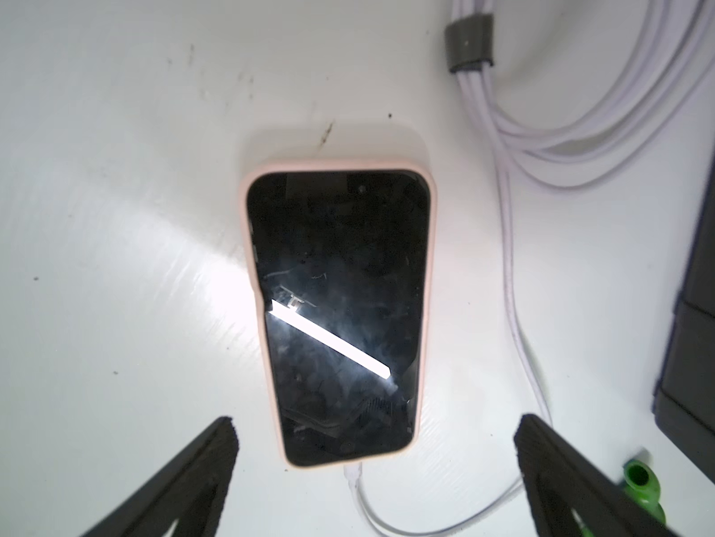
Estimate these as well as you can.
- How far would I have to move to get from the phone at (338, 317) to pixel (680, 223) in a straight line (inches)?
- 7.3 in.
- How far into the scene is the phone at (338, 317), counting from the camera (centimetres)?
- 13.5 cm.
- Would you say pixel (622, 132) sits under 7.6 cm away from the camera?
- No.
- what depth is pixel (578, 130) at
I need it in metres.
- 0.122 m.
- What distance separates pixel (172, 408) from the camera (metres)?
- 0.153 m.
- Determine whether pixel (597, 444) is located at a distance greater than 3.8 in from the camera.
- Yes.
